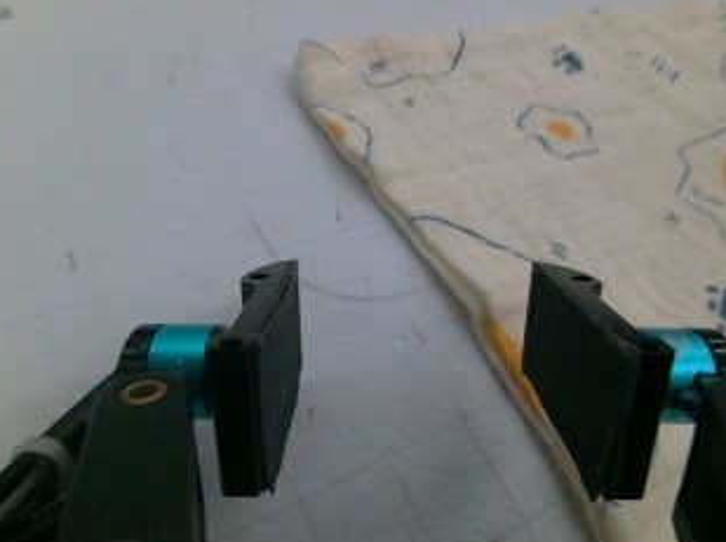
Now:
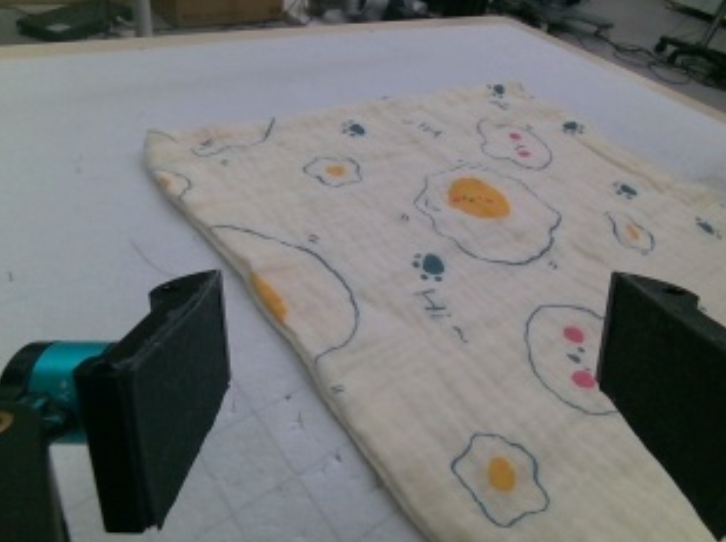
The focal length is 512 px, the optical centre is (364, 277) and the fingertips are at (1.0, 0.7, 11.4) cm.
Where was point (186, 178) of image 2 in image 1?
[362, 126]
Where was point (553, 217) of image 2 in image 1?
out of view
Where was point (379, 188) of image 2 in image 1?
[623, 166]
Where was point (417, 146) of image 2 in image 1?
[654, 96]
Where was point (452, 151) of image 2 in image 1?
[701, 106]
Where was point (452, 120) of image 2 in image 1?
[688, 55]
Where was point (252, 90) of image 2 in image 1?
out of view
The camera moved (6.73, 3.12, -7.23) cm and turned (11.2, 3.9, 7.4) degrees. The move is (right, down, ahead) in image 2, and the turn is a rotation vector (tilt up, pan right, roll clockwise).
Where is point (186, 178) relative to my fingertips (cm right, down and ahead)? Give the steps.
Match in image 1: (362, 126)
Lens distortion: small
Without the rotation = (362, 126) rotated by (-11.2, -3.9, -7.4) degrees = (315, 233)
Shift in x = 315 - 186 = 129 px
Pixels from centre = 315 - 364 = -49 px
Depth = (focal length * move right - pixels from centre * move ahead) / shift = (512 * 6.73 - (-49) * (-7.23)) / 129 = (3445.76 - 354.27) / 129 = 3091.49 / 129 = 24.0 cm
Right of the camera = (x - centre x) * depth / focal length = (186 - 364) * 24.0 / 512 = -8.3 cm
Down from the camera = (y - centre y) * depth / focal length = (178 - 277) * 24.0 / 512 = -4.6 cm
From the fingertips = (right, down, depth) - fingertips = (-8.3, -4.6, 24.0) - (1.0, 0.7, 11.4) = (-9.3, -5.3, 12.6) cm
Would closing now pinch that exact spot? no
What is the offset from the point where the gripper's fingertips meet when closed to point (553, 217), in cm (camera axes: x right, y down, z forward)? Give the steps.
Match in image 1: out of view, so can't triangulate
Depth by eye ~ 27.4 cm
Right of the camera = (x - centre x) * depth / focal length = (553 - 364) * 27.4 / 512 = 10.1 cm
Down from the camera = (y - centre y) * depth / focal length = (217 - 277) * 27.4 / 512 = -3.2 cm
From the fingertips = (right, down, depth) - fingertips = (10.1, -3.2, 27.4) - (1.0, 0.7, 11.4) = (9.1, -3.9, 16.0) cm
Would closing now pinch that exact spot? no
